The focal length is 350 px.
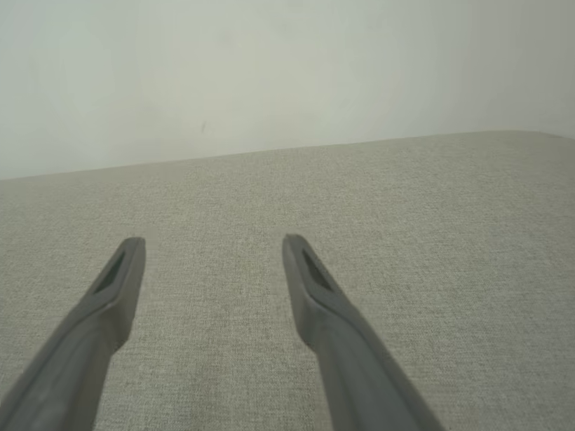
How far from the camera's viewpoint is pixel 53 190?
38.0 cm

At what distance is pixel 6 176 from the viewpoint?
24.12 inches

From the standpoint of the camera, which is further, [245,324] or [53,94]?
[53,94]

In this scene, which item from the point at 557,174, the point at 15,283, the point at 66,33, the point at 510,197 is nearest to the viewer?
the point at 15,283

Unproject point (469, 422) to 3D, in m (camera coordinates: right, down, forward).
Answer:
(0.082, 0.094, 0.161)

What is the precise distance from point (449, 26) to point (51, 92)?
65.2 centimetres

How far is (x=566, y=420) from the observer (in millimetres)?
163

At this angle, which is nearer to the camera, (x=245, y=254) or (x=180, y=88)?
(x=245, y=254)

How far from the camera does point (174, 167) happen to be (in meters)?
0.431

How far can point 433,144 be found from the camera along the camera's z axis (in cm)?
43.5

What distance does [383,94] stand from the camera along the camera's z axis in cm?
60.1

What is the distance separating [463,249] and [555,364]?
89 millimetres

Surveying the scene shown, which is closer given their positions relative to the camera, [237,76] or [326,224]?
[326,224]

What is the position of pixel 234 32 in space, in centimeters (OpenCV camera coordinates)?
(-8.2, -28.3, 54.1)

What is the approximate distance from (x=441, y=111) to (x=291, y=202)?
1.375 feet

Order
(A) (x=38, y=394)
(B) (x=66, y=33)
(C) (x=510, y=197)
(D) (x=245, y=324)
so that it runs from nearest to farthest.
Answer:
(A) (x=38, y=394)
(D) (x=245, y=324)
(C) (x=510, y=197)
(B) (x=66, y=33)

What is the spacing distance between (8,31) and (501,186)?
0.721m

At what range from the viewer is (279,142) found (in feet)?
2.049

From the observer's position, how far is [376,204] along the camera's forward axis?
30.7cm

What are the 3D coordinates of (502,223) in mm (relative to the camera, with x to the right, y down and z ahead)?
(159, 7, 283)

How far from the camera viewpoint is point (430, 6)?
21.60 inches

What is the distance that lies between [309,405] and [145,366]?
9.2 cm

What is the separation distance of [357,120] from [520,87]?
9.94 inches
